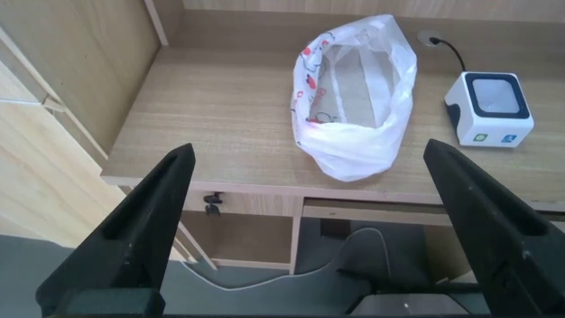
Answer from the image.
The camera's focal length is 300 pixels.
**Find the distance between the surface at (4, 116) and the surface at (292, 107). [centimeters]**
41.6 centimetres

**depth check: the surface at (136, 50) beyond the surface at (291, 275)? (Y/N)**
N

**I'd like to know the distance between the surface at (22, 70) and the surface at (136, 50). [centimeters]**
23.2 centimetres

**Camera-to-surface at (410, 295) range, in centimeters?**
103.0 centimetres

**Tell me how far into the scene the surface at (4, 116) sits, measured from the camera. [centimeters]**
41.7 centimetres

**the surface at (292, 107) further from lens than the surface at (436, 247)
(Y/N)**
N

**Need depth of the surface at (22, 70) from the camera. [centimeters]**
35.6 centimetres

